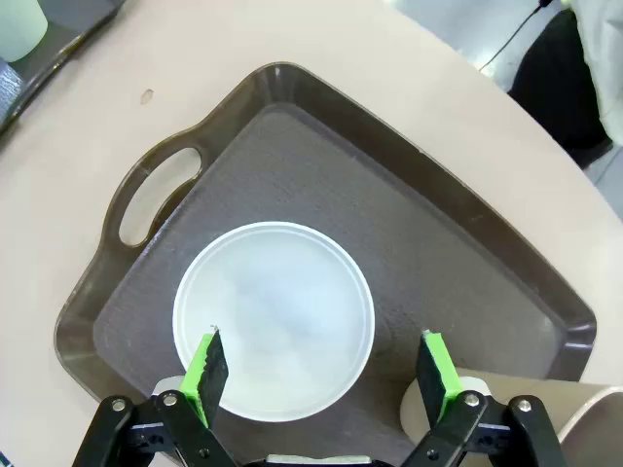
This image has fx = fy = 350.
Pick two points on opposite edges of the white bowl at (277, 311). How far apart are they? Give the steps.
Physical size ≈ 11.4 cm
Opposite edges: (204, 249), (346, 391)
Size in pixels = √((346 - 204)² + (391 - 249)²) = 201 px
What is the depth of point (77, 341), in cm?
20.9
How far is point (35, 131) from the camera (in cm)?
23.8
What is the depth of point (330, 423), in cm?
23.5
